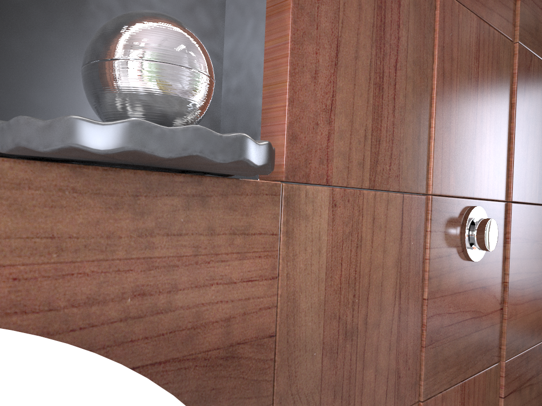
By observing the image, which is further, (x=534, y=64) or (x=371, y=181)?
(x=534, y=64)

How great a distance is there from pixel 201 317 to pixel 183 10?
0.35m

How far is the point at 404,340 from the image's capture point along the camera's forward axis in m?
0.68

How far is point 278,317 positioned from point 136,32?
31cm

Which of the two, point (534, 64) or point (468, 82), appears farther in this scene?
point (534, 64)

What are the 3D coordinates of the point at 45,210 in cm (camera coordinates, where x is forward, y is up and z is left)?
(34, -1, 16)

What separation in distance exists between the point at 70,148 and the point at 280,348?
321mm

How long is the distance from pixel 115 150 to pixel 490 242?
70 centimetres

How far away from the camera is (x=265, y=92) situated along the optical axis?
1.73ft

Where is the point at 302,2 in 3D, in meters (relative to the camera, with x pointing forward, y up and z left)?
(0.51, 0.22, -0.03)

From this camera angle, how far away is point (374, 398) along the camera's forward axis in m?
0.63

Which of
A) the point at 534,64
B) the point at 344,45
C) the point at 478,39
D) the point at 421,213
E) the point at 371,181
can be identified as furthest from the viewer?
the point at 534,64

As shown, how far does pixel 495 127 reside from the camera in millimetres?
880

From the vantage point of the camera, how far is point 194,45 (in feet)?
1.15

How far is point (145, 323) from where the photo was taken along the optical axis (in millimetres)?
392

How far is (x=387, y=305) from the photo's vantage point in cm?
65

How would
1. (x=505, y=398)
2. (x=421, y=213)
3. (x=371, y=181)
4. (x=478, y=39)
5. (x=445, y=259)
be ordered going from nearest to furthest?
1. (x=371, y=181)
2. (x=421, y=213)
3. (x=445, y=259)
4. (x=478, y=39)
5. (x=505, y=398)

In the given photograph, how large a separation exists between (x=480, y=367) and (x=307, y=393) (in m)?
0.48

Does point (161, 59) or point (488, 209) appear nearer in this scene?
point (161, 59)

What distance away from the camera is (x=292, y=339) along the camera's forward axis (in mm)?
518

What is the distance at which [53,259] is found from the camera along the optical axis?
0.34 meters

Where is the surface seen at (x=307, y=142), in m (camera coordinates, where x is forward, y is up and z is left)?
(0.53, 0.07, -0.04)

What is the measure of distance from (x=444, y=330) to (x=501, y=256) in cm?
26
